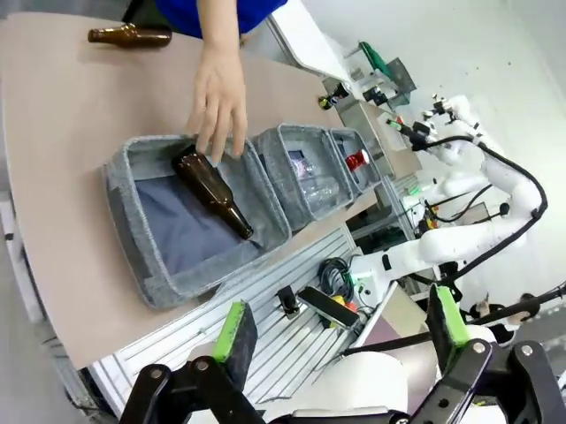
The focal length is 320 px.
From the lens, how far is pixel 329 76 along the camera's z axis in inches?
59.58

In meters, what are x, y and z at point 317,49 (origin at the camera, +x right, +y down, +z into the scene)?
(0.172, -0.850, 1.477)

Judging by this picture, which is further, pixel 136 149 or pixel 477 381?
pixel 136 149

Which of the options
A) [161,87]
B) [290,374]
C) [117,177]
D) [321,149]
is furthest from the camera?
[321,149]

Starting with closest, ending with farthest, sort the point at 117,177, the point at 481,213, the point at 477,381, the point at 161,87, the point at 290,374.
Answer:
the point at 477,381 → the point at 117,177 → the point at 161,87 → the point at 290,374 → the point at 481,213

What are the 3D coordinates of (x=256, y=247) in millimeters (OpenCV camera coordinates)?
(-52, 60, 614)

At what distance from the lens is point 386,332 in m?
1.06

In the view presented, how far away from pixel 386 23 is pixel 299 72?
9.320 feet

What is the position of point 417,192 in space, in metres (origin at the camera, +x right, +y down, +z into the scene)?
(0.973, -0.178, 2.180)

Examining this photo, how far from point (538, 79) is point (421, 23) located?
1504 millimetres

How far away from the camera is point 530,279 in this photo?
2787 millimetres

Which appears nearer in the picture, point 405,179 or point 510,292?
point 405,179

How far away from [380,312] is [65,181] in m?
1.09

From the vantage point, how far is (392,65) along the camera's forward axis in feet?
8.14

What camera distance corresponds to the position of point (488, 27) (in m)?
2.62

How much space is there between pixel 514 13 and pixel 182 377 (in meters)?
4.21

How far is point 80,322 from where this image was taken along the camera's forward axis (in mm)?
327

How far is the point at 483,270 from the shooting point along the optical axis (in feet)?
10.10

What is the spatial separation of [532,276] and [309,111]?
3345 mm

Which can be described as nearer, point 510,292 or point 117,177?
point 117,177

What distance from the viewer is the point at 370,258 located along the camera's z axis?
1105 millimetres

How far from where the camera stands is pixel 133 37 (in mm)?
509

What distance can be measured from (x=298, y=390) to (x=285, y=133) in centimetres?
64.5
